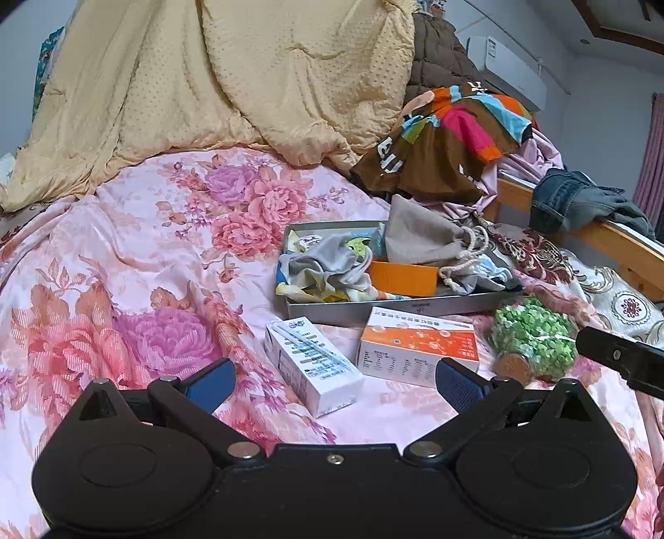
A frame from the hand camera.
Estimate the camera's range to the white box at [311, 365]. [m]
approx. 0.286 metres

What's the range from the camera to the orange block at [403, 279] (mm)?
approx. 388 millimetres

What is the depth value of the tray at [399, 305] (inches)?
approx. 15.0 inches

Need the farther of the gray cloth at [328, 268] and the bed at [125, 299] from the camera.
the gray cloth

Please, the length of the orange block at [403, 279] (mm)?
approx. 89 millimetres

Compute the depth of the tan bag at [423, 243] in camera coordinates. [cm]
approx. 41.5 centimetres

